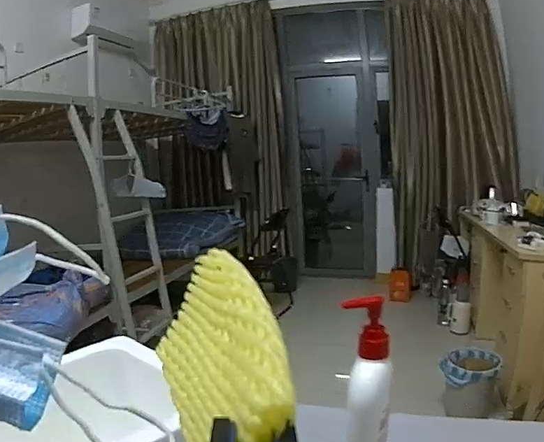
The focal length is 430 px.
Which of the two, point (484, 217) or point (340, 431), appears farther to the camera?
point (484, 217)

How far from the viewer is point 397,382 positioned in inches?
78.74

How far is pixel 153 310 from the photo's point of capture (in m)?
2.449

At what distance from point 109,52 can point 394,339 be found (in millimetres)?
3400

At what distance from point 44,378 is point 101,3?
418.9 cm

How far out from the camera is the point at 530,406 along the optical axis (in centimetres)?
126.8

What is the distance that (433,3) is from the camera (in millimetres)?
3398

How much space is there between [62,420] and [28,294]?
4.943 ft

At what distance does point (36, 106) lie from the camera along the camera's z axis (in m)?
1.755

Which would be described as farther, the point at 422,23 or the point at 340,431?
the point at 422,23

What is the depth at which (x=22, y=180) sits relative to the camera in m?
2.625

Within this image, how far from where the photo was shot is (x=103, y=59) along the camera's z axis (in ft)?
11.519

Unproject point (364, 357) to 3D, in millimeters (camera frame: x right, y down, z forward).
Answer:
(80, 114, 346)

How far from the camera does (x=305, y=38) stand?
155.49 inches

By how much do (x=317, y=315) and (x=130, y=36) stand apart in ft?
10.497

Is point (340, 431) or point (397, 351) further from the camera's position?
point (397, 351)

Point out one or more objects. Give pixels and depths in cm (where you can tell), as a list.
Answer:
- yellow foam net (231, 355)
- white foam box (73, 415)
- pump bottle (368, 404): 33.1 cm

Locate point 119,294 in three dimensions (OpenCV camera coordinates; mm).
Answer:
(-699, 318, 1867)
